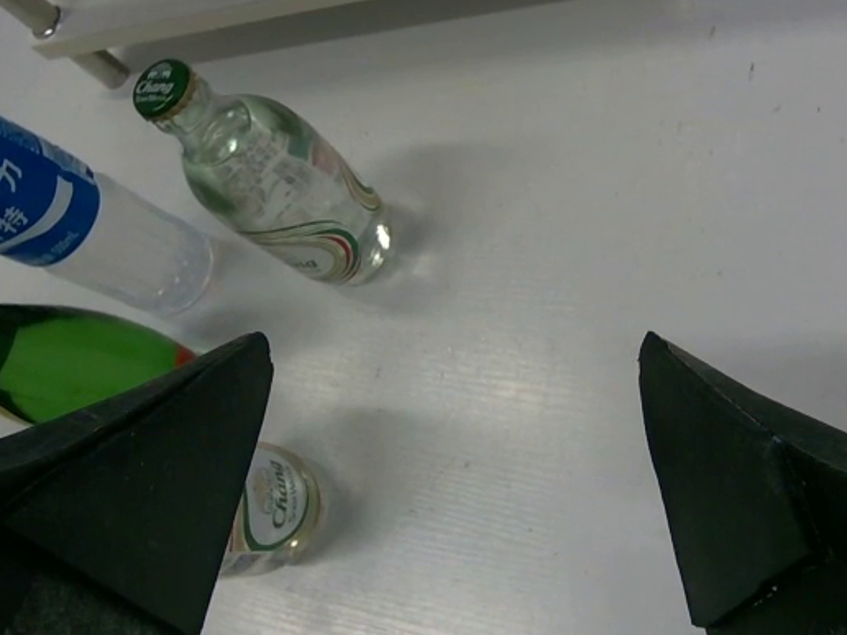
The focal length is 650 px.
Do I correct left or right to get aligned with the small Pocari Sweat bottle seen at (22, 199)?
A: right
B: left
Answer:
B: left
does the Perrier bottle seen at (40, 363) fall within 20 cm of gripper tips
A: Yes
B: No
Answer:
B: No
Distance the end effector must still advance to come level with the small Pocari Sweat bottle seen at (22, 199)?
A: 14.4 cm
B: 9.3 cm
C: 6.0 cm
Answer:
A: 14.4 cm
